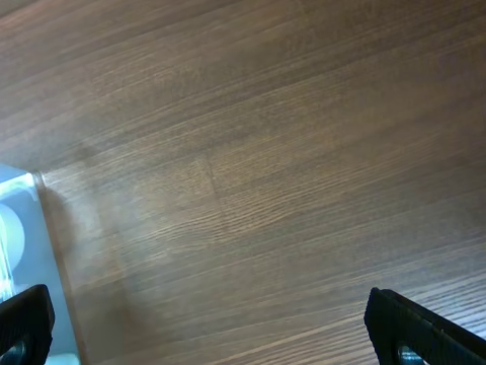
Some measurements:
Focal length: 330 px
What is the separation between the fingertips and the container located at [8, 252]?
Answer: 321 millimeters
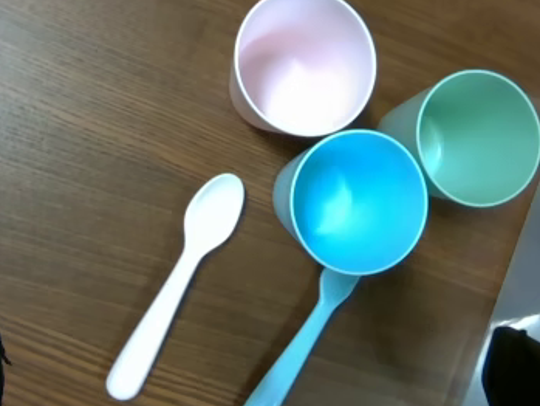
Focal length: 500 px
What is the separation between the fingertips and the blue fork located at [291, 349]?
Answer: 258 millimeters
